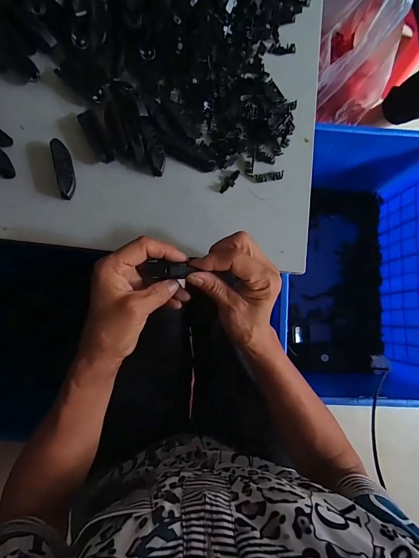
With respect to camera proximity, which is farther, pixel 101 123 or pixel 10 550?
pixel 101 123

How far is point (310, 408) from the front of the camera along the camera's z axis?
339 millimetres

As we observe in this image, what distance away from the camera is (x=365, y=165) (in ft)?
2.54

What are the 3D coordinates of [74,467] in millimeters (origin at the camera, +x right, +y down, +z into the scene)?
(-141, 198, 312)

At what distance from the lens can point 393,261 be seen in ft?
2.88

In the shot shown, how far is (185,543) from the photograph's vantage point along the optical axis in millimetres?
225

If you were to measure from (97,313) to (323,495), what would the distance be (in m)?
0.27

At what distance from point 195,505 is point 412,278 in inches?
30.91

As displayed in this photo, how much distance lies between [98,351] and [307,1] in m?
0.53

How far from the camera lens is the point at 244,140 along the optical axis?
379 mm

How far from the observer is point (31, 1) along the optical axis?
1.169ft

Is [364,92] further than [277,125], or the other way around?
[364,92]

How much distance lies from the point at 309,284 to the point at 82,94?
2.583 ft

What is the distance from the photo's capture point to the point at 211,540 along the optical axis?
0.752ft

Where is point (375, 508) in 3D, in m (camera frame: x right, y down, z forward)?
(0.152, 0.211, 0.274)

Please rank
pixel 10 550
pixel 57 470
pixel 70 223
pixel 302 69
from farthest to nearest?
1. pixel 302 69
2. pixel 70 223
3. pixel 57 470
4. pixel 10 550

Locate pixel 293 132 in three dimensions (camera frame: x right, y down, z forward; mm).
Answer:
(110, -190, 389)

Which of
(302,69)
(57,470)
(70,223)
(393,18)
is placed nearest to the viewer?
(57,470)

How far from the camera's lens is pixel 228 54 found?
38.7cm

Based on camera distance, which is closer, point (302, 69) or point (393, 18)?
point (302, 69)

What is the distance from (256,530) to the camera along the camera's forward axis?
0.23 m

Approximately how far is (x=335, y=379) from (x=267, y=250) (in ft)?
2.14

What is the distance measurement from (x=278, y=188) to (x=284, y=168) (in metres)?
0.03
